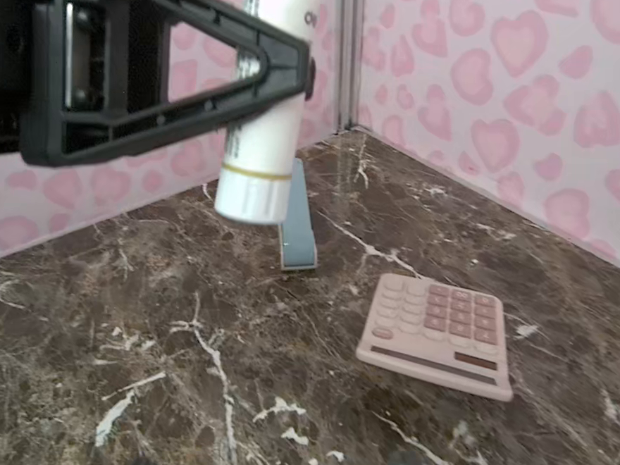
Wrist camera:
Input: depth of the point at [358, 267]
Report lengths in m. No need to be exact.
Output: approximately 0.55 metres
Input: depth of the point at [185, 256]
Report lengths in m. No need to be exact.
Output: approximately 0.57 metres
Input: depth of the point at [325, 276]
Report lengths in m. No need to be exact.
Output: approximately 0.54 metres
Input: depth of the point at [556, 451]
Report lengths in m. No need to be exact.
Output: approximately 0.39 metres
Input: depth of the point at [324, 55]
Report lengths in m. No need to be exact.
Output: approximately 0.81 metres
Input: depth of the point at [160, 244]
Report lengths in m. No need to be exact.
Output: approximately 0.58 metres
